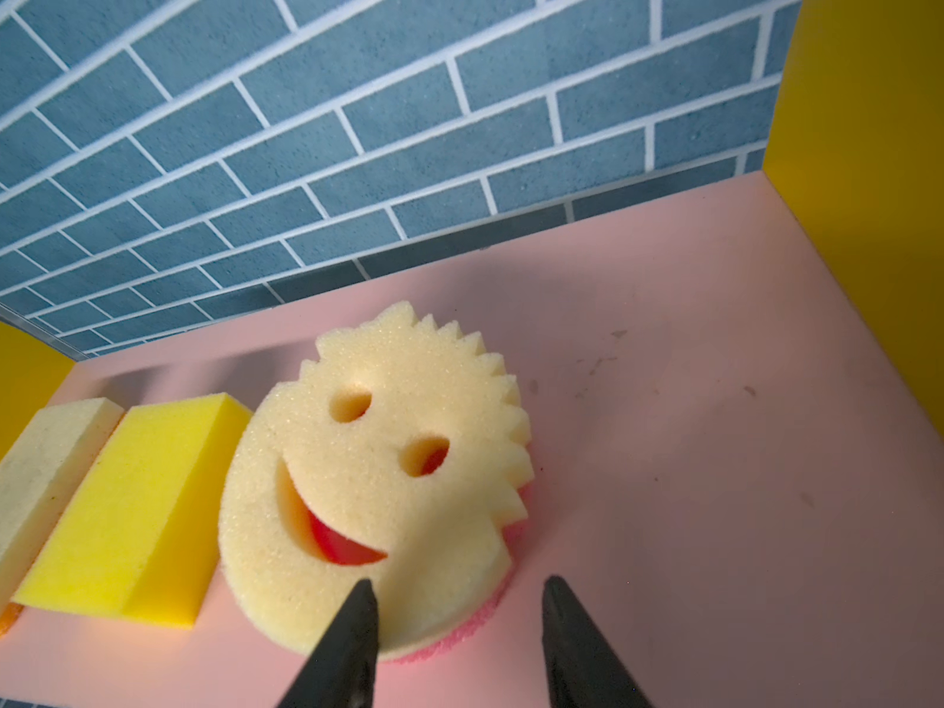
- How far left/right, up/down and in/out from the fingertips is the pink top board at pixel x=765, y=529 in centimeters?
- Right by 8.7 cm, up by 0.1 cm, forward by 1.8 cm.
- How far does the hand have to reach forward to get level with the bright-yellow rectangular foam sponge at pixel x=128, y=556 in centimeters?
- Around 4.5 cm.
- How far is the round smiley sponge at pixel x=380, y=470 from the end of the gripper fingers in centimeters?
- Around 3.5 cm.
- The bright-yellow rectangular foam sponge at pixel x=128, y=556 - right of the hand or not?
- No.
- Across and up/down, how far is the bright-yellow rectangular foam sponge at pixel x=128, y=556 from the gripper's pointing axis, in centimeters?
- Left by 12.3 cm, down by 4.0 cm.
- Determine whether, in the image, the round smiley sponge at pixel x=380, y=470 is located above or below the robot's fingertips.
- Above.
